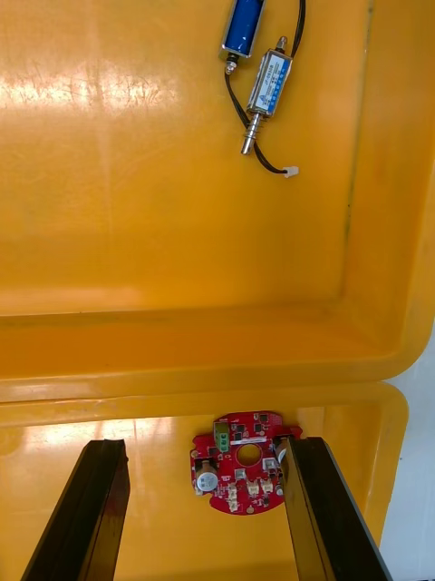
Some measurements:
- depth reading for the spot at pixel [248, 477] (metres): 0.28
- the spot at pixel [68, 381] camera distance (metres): 0.18
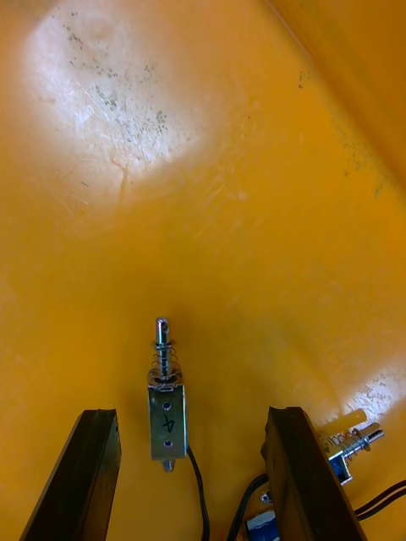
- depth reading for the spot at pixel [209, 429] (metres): 0.14
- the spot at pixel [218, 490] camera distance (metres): 0.14
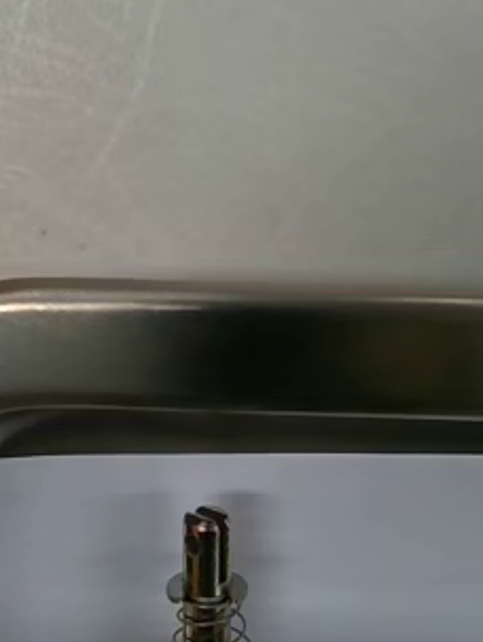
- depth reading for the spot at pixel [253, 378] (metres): 0.07
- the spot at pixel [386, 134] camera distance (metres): 0.10
